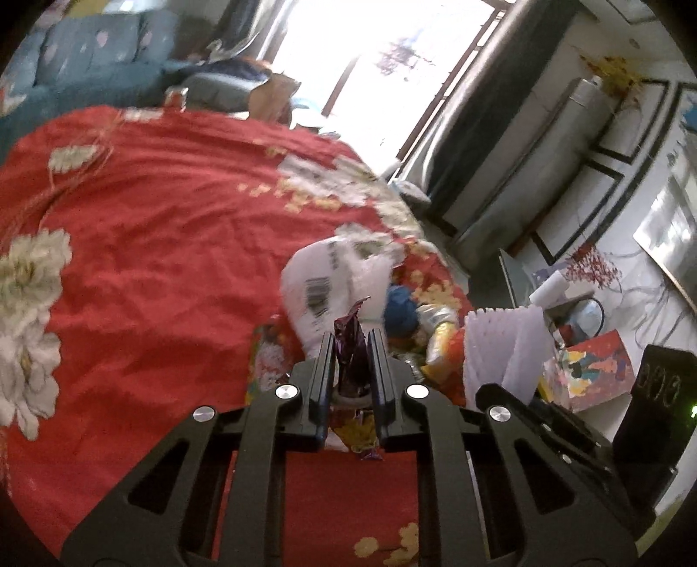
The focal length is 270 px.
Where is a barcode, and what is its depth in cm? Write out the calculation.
Position in the image: (318, 288)
Endpoints: (318, 278), (319, 316)
Size in pixels = √((319 - 318)² + (316 - 278)²) = 38 px
Real size ≈ 2.7 cm
Depth = focal length × real size / size in pixels = 270 × 2.7 / 38 = 19.2 cm
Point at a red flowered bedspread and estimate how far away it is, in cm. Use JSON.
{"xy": [185, 225], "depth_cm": 23.8}
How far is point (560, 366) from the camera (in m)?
0.747
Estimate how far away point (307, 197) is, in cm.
37.8
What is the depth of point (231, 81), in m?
1.238
